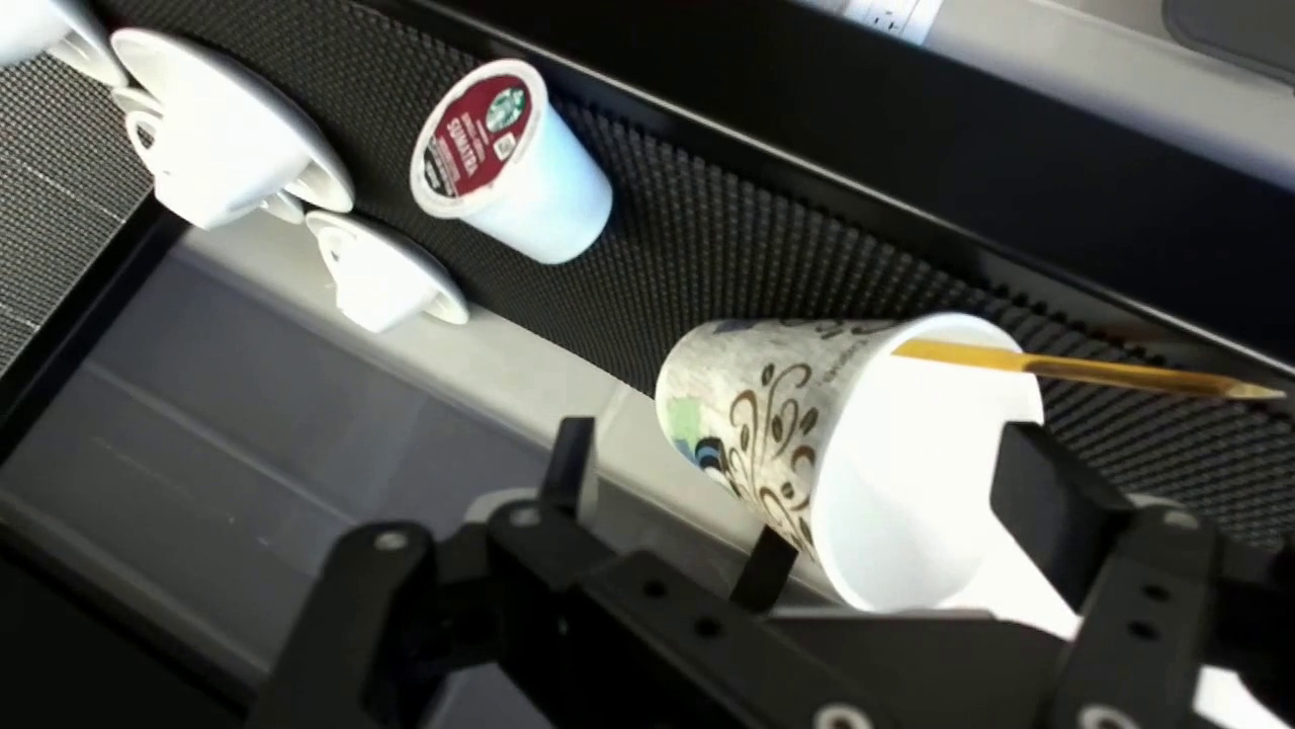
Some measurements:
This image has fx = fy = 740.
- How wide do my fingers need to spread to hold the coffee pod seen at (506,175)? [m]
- 0.045 meters
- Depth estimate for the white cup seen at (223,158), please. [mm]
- 345 millimeters
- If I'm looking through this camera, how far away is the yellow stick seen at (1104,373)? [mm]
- 201 millimeters
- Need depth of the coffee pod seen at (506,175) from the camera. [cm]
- 20.1 centimeters
